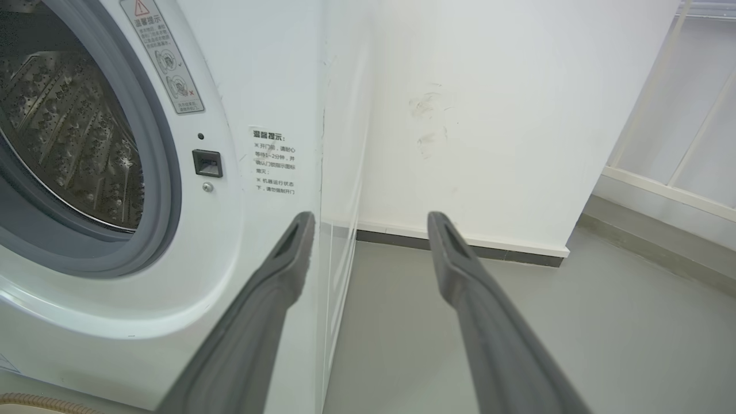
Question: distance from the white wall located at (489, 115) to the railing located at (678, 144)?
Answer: approx. 96.4 centimeters

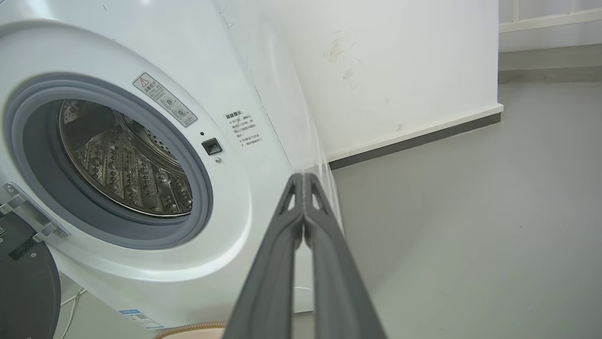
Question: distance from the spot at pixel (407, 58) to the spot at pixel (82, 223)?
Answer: approx. 101.3 centimeters

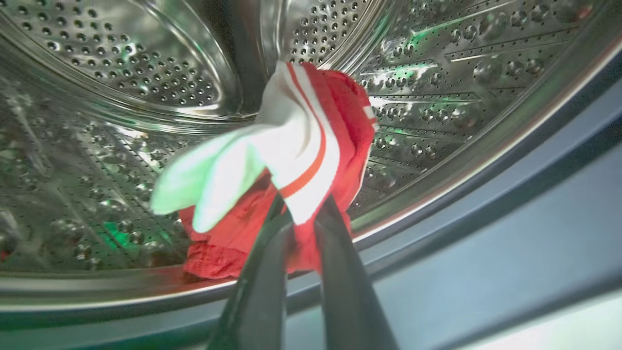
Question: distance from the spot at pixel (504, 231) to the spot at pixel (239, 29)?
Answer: approx. 37.5 centimeters

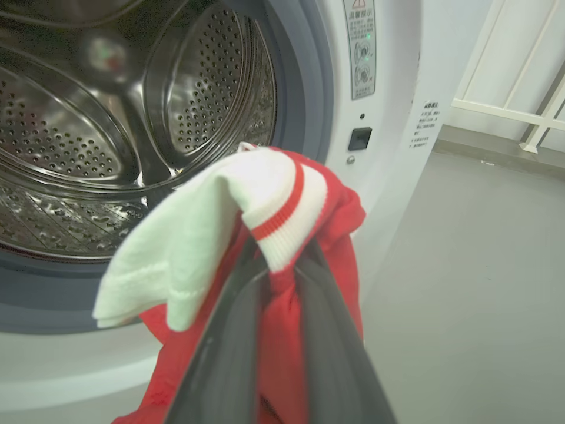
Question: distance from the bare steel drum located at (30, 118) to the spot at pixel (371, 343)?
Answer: approx. 77.9 centimeters

